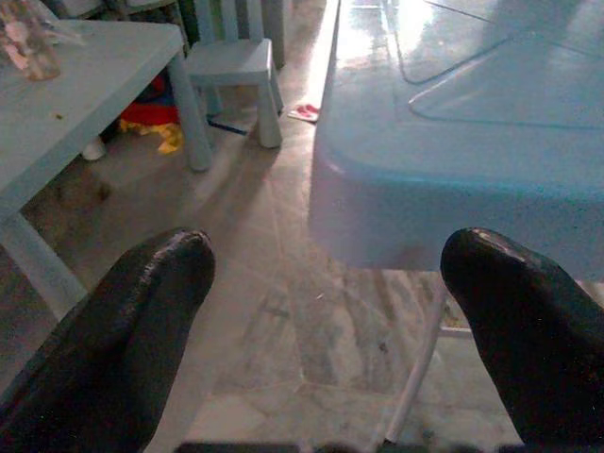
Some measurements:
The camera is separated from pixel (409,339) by eighty-eight centimetres.
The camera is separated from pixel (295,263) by one hundred two centimetres.
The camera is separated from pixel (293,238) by one hundred eight centimetres.
